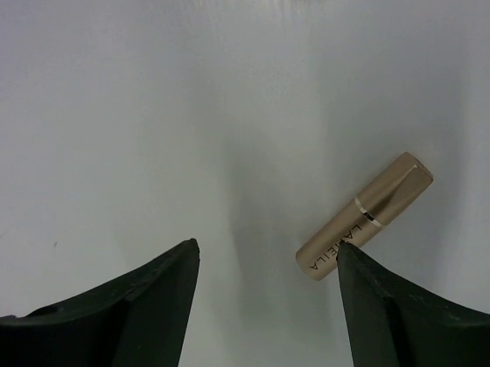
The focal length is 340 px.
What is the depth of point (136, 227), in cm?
20.7
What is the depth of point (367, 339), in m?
0.10
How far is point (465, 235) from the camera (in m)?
0.18
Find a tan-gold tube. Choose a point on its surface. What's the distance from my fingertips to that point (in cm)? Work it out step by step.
Where the fingertips would meet: pixel (267, 249), depth ≈ 14.9 cm
Tan-gold tube: pixel (381, 201), depth ≈ 16.2 cm
Forward = object depth - fingertip depth = 16.2 - 14.9 = 1.3 cm
Right of the fingertips ≈ 5.3 cm
Down from the fingertips ≈ -2.1 cm
Straight-line distance = sqrt(forward^2 + right^2 + down^2) = sqrt(1.3^2 + 5.3^2 + (-2.1)^2) = 5.8 cm
